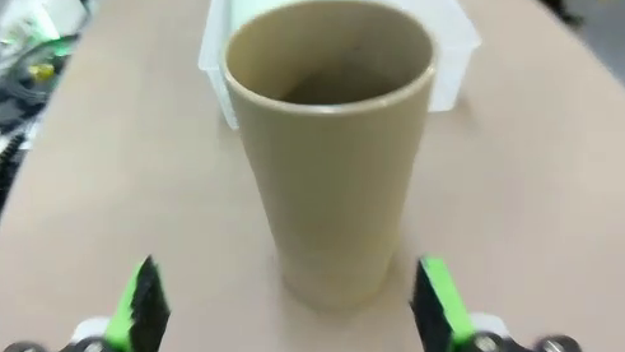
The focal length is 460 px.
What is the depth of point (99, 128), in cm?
41.2
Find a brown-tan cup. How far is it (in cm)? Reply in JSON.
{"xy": [329, 78], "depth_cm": 22.8}
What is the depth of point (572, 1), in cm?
223.6
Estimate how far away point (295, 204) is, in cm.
18.9
